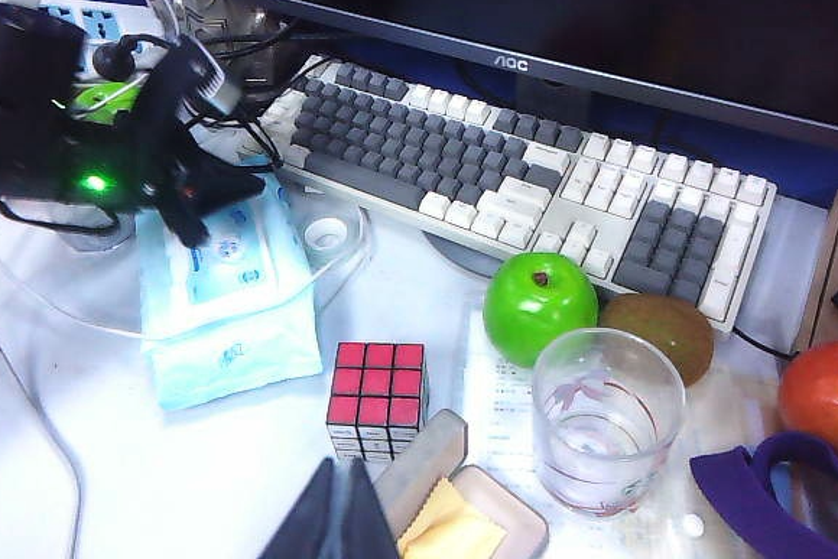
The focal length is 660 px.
Tell me which of the keyboard at (502, 182) and the purple strap at (733, 478) is more distant from the lens. keyboard
how long is the keyboard at (502, 182)
[centimetres] Leave out the unit. 43.3
